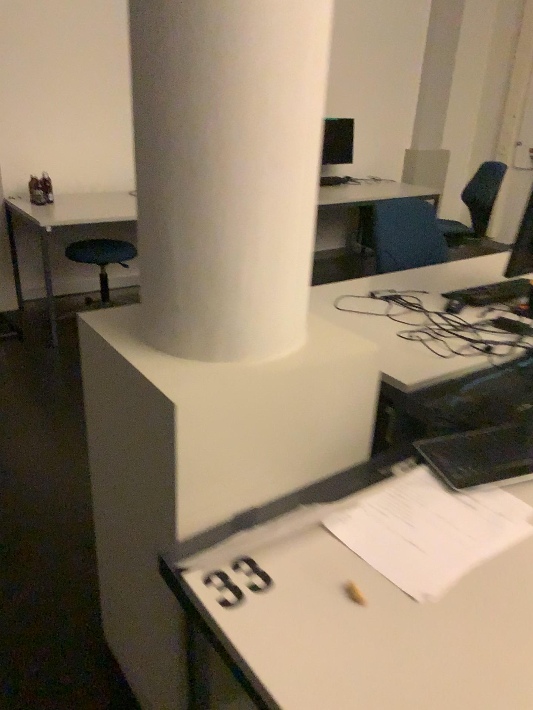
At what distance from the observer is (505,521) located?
107cm

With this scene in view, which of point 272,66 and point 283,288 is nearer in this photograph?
point 272,66

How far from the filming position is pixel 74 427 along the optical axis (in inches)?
105

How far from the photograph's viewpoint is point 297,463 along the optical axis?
115 centimetres

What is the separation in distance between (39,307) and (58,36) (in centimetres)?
172

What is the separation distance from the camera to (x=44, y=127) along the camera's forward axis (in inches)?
149

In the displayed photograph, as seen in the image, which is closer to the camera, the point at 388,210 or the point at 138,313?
the point at 138,313

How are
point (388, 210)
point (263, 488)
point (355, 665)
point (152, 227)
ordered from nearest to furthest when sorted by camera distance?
point (355, 665)
point (152, 227)
point (263, 488)
point (388, 210)

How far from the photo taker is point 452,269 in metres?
2.57

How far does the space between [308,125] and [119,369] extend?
547 mm

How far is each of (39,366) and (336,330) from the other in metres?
2.42

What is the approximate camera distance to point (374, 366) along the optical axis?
55.4 inches

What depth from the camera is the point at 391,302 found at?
2180mm

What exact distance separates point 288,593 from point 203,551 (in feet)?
0.60

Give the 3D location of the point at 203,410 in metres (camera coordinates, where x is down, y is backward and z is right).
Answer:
(0.11, -0.98, -0.10)

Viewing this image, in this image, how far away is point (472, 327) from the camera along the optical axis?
6.50ft

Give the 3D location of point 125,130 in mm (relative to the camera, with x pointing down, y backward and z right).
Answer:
(-1503, -4074, -973)

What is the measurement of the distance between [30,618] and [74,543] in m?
0.31

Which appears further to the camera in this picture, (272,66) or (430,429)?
(430,429)

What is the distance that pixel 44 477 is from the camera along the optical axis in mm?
2297

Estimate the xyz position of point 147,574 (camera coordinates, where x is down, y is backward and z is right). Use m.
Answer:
(0.47, -1.22, -0.25)

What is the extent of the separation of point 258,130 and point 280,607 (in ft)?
2.38

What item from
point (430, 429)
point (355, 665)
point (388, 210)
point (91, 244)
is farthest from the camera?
point (91, 244)
